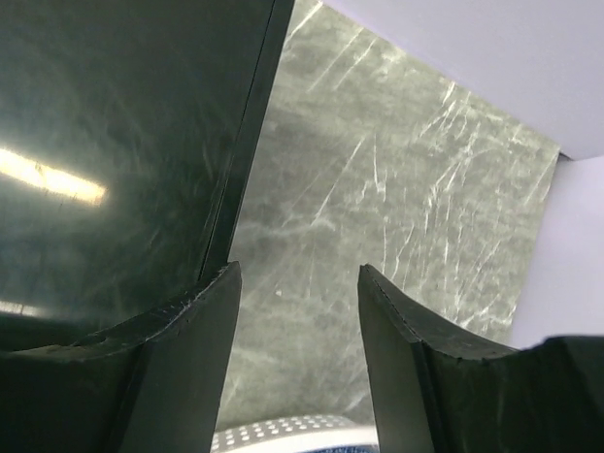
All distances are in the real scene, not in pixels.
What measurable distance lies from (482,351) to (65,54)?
15.5 centimetres

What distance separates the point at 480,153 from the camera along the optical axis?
16.15 inches

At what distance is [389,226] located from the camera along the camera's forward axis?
0.38 m

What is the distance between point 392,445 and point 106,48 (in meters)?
0.15

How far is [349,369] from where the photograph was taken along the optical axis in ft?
1.19

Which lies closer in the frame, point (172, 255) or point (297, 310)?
point (172, 255)

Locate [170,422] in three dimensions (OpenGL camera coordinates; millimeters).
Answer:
(-28, -41, -80)

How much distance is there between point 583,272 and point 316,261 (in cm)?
29.4

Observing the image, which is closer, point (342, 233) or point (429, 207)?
point (342, 233)

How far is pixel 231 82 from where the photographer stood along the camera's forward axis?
148 millimetres

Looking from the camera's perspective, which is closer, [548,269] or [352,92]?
[352,92]

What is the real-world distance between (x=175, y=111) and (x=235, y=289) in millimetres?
70

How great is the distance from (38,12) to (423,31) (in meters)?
0.33

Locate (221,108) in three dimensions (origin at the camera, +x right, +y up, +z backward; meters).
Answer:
(-0.031, 0.045, -0.147)

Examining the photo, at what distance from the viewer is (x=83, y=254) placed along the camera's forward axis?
133mm

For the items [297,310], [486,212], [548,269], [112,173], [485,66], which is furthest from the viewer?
[548,269]

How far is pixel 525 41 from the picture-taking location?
1.064 ft

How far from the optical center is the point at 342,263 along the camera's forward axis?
36.1cm

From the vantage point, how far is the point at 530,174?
0.43 m

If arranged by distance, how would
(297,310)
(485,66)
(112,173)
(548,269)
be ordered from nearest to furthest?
(112,173), (297,310), (485,66), (548,269)

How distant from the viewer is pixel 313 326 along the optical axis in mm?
352

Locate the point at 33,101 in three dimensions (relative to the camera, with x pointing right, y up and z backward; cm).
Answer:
(-9.1, 4.2, -12.9)

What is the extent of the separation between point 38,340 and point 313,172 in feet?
0.86
